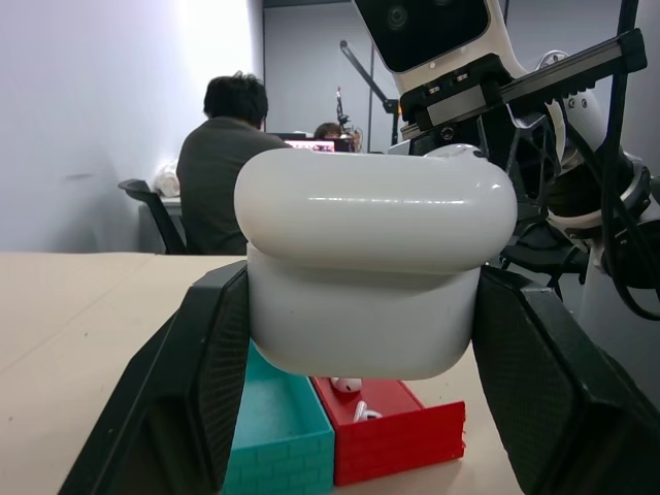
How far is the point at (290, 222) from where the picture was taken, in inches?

3.0 inches

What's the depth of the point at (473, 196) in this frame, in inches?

3.0 inches

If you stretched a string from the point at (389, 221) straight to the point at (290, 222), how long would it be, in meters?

0.018 meters

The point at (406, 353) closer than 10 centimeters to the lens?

yep

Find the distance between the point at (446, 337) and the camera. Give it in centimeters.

8.6 centimeters

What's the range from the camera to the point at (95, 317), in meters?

0.427 meters

